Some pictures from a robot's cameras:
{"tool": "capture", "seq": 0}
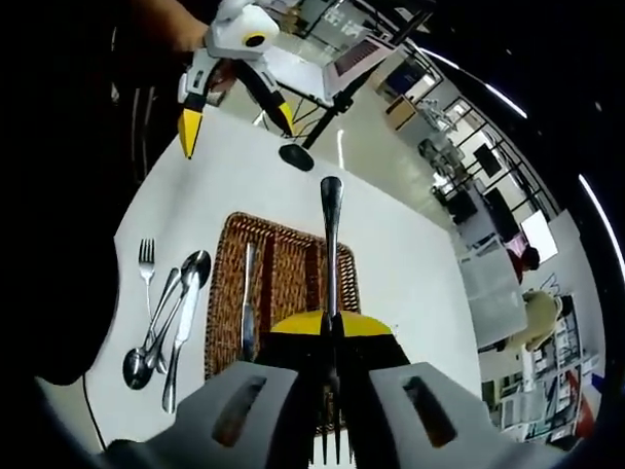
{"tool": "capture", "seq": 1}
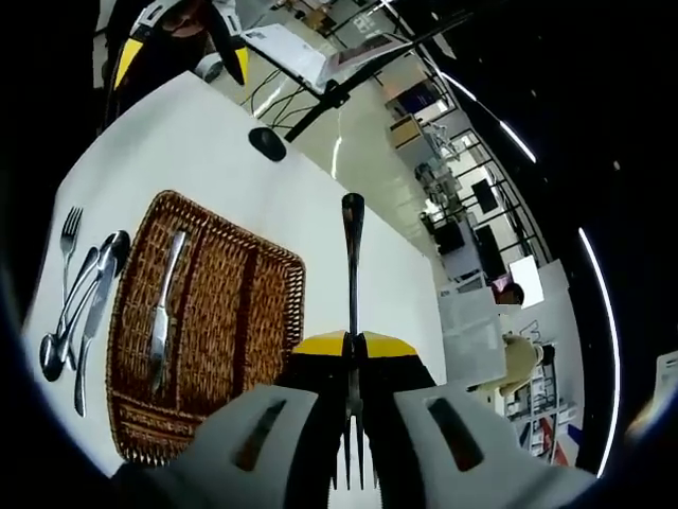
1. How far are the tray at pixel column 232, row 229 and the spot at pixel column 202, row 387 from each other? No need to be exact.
Approximately 9 in.
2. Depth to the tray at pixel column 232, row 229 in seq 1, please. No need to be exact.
Approximately 11 in.
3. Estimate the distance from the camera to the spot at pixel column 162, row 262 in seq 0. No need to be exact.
Approximately 11 in.
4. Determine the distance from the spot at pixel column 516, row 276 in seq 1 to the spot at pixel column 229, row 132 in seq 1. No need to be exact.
Approximately 111 in.
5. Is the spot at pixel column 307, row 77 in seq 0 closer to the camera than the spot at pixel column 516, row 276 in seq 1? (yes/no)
Yes.
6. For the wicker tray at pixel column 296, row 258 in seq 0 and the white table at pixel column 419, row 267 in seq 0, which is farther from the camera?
The white table.
